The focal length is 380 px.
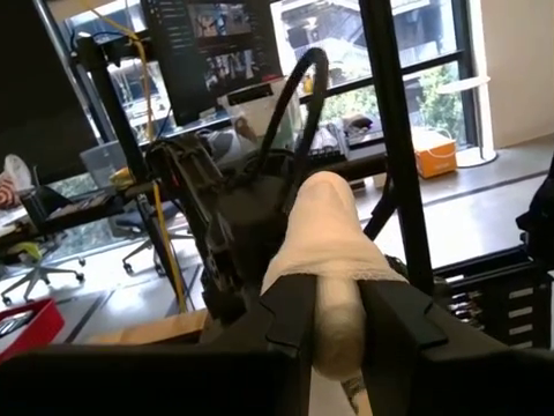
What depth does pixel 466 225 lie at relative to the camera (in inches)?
86.72

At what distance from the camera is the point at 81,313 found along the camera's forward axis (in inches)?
104.83

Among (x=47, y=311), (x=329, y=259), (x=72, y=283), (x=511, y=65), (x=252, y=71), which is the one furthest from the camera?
(x=72, y=283)

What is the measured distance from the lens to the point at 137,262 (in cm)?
312.2

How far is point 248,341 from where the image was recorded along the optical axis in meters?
0.061

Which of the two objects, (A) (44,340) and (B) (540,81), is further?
(B) (540,81)

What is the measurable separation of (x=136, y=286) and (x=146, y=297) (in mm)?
266

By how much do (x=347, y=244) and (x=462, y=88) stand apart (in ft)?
11.016

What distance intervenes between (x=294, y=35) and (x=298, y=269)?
3320mm

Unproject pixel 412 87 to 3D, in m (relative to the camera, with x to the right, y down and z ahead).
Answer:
(1.166, -1.036, 3.169)

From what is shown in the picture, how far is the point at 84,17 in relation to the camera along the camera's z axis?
2.938m

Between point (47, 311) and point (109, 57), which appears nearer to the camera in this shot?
point (109, 57)

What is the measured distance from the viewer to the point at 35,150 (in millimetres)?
3127

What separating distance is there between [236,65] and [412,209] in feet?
2.453

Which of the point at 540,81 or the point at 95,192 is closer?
the point at 95,192

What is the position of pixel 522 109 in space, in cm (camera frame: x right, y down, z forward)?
(199.9, -80.4, 296.0)

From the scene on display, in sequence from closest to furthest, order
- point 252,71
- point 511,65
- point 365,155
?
1. point 365,155
2. point 252,71
3. point 511,65

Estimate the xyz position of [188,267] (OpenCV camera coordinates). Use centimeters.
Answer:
(-60.6, 41.0, 258.7)

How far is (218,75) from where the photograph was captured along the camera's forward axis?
3.446ft

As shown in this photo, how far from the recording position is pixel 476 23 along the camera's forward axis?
9.124 ft

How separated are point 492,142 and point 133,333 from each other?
10.532 ft

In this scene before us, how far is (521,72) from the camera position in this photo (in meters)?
2.858

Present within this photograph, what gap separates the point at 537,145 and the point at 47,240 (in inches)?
164.87
